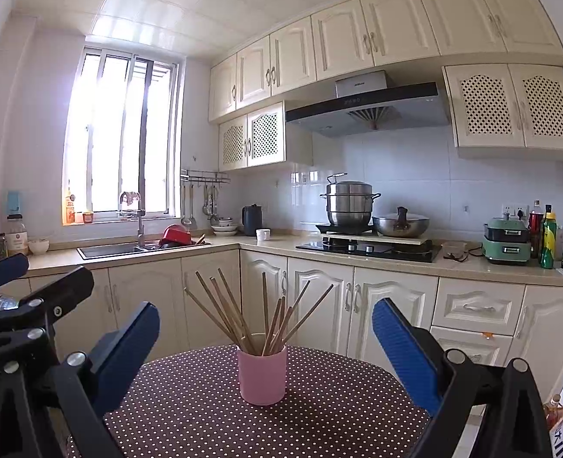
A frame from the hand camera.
- From this vantage point, how far off is the point at [310, 28]?
[A] 0.9 m
[B] 0.6 m
[C] 1.4 m
- [C]
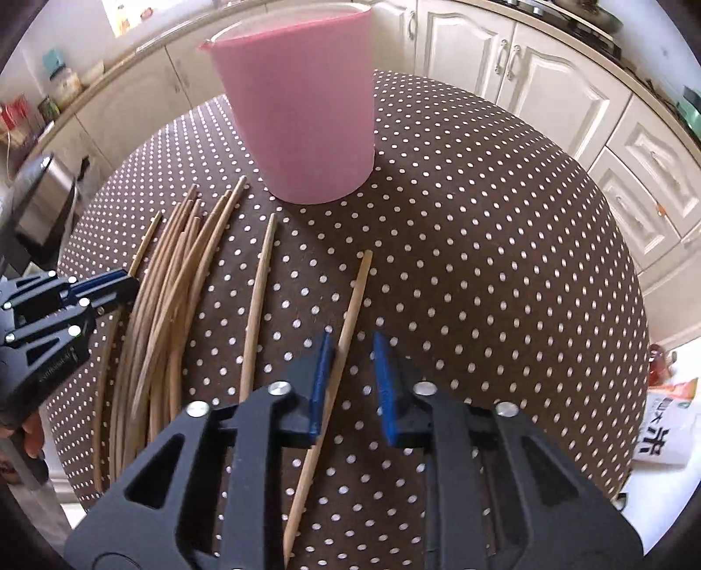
- From this vantage point, how far off is the point at [446, 68]?
[A] 1.4 m
[B] 0.8 m
[C] 2.4 m
[D] 4.3 m
- [B]
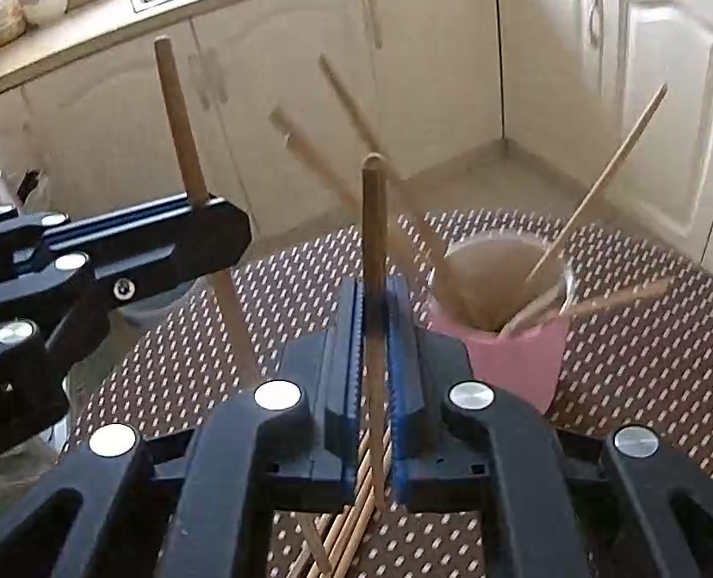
- From this vantage point, how far off is the point at [641, 348]?
[A] 0.7 m
[B] 0.4 m
[C] 1.4 m
- [B]
